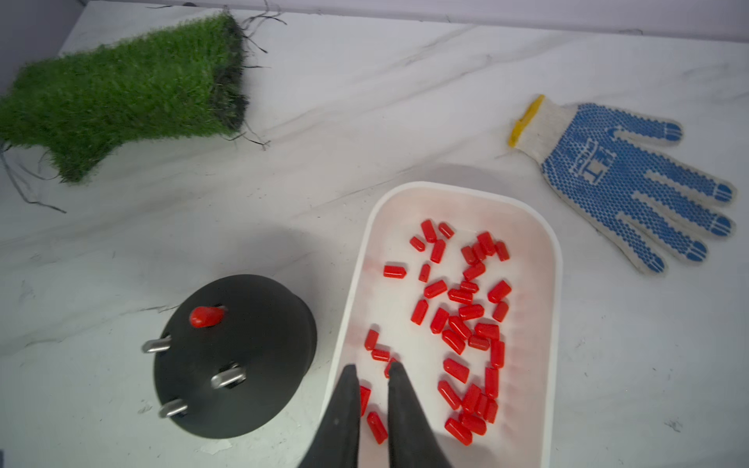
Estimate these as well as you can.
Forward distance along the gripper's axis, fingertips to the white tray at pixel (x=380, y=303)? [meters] Approximately 0.155 meters.
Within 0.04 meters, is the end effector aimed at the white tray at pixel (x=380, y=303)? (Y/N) N
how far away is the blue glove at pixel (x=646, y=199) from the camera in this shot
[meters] The blue glove at pixel (x=646, y=199) sits about 0.273 meters away.
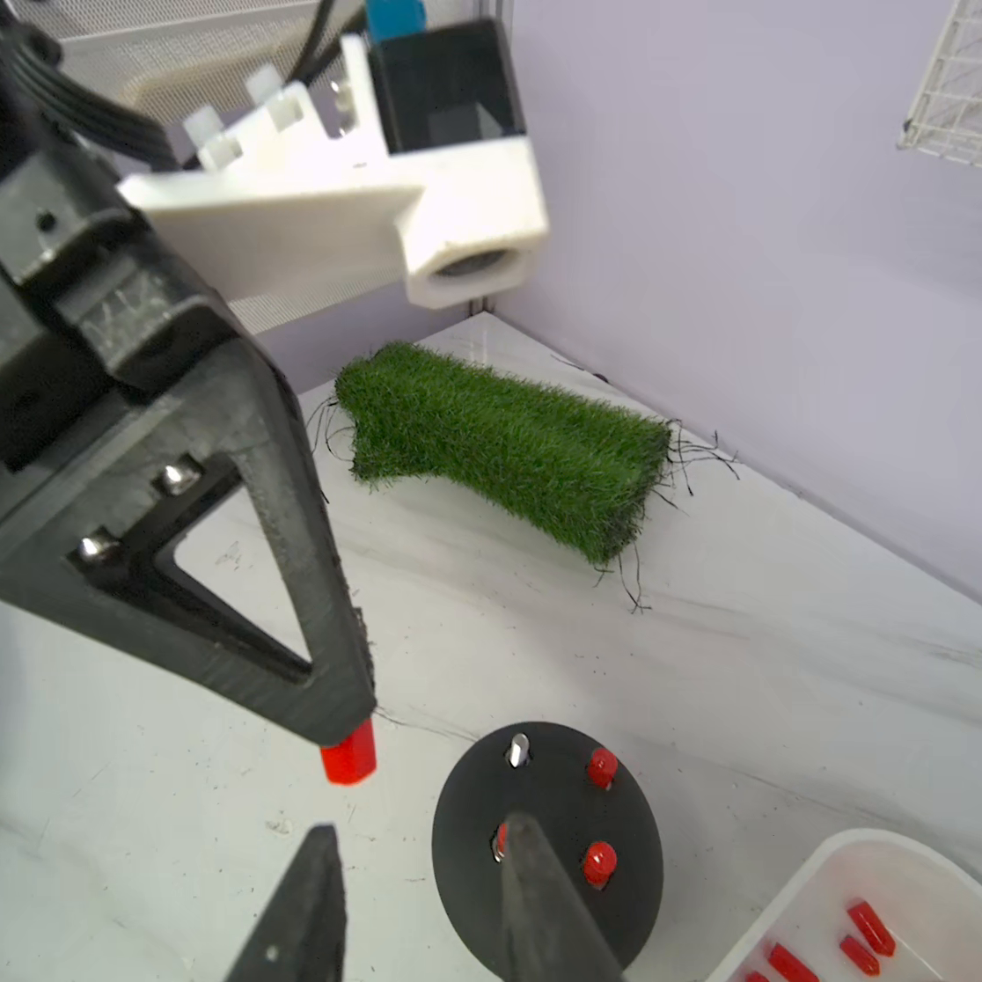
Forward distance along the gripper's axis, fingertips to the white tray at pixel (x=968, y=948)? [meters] Approximately 0.121 meters.
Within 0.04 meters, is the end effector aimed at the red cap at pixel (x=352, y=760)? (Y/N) Y
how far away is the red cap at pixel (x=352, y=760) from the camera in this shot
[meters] The red cap at pixel (x=352, y=760) sits about 0.136 meters away.
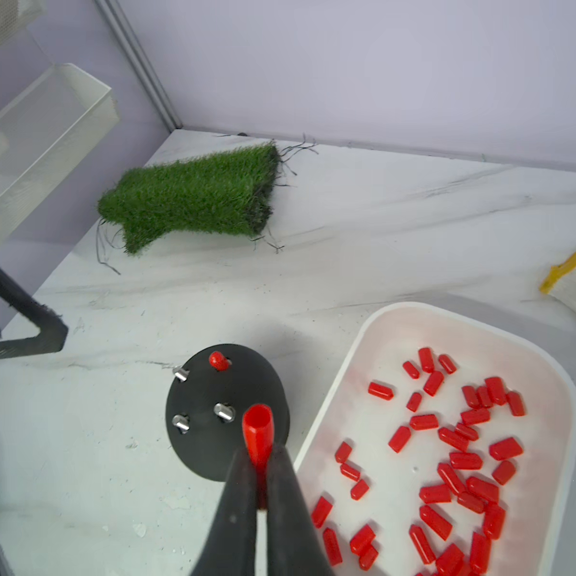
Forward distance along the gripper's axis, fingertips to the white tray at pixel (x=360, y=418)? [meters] Approximately 0.176 meters.
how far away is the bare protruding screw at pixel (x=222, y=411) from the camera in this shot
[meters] The bare protruding screw at pixel (x=222, y=411) sits about 0.266 meters away.
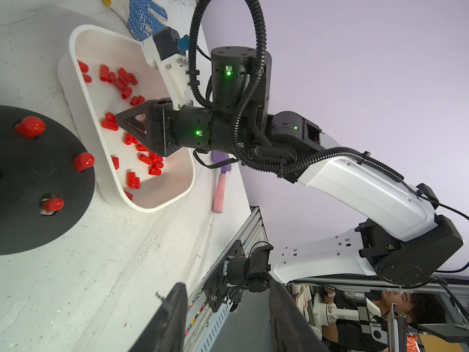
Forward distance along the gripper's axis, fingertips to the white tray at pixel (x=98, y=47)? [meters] Approximately 0.289 meters.
